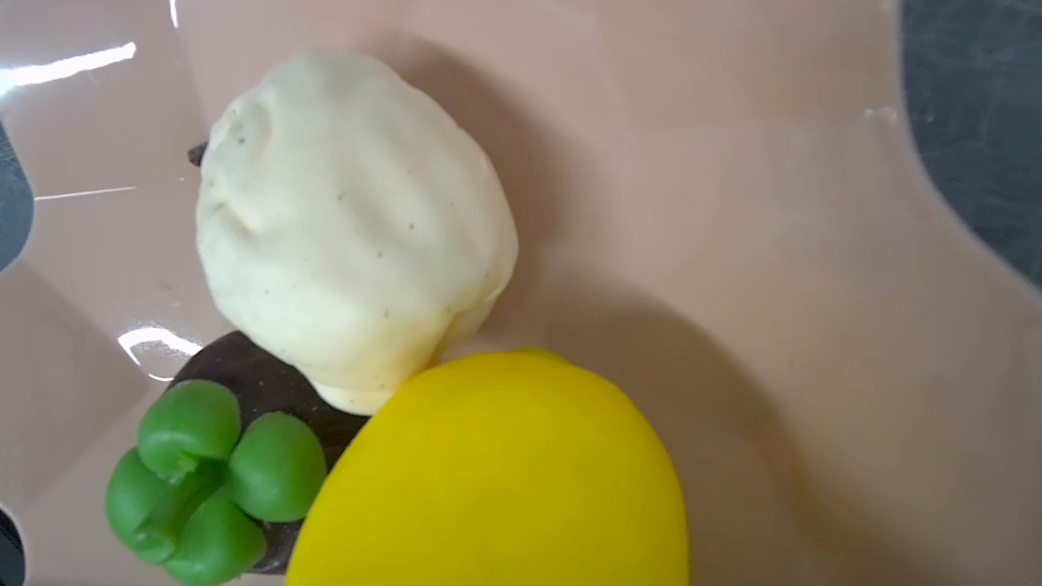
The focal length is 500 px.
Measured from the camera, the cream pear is 85 mm away.
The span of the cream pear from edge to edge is 60 mm.
